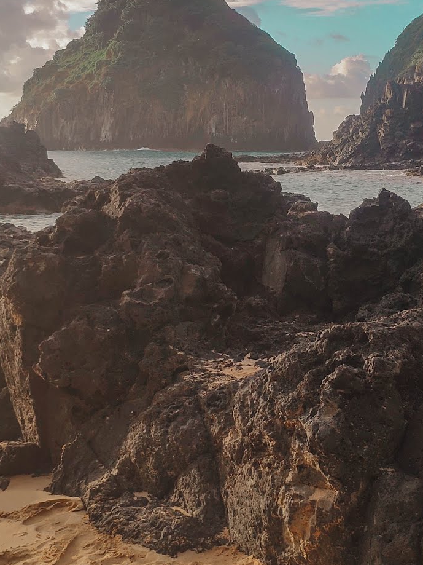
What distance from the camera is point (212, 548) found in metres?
5.15

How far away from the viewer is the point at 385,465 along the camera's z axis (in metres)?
4.60

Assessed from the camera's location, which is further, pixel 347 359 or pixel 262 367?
pixel 262 367

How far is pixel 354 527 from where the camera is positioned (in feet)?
14.9

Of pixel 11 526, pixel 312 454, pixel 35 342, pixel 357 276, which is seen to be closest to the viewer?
pixel 312 454

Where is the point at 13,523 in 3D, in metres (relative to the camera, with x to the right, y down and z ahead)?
(-1.47, 1.80, 5.85)

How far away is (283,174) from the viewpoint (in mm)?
55381

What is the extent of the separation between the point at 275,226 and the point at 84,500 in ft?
13.9

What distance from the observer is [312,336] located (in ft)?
19.8

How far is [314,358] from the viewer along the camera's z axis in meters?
4.98

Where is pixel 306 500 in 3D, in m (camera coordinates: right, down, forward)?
(0.62, 1.38, 4.66)

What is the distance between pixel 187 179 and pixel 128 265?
2.46 m

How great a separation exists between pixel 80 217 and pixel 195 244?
1.24 m

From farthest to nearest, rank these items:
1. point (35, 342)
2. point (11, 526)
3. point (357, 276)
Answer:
1. point (357, 276)
2. point (35, 342)
3. point (11, 526)

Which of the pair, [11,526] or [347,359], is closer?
[347,359]

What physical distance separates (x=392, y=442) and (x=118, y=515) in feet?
7.10

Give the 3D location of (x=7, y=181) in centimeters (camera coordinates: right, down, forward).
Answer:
(-1094, -561, 4040)

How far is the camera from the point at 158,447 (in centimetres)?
587

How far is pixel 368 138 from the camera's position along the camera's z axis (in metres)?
67.9

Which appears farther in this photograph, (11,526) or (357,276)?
(357,276)

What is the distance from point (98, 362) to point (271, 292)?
2.58m

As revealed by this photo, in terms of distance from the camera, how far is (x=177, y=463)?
577cm

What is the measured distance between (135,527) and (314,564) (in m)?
1.41
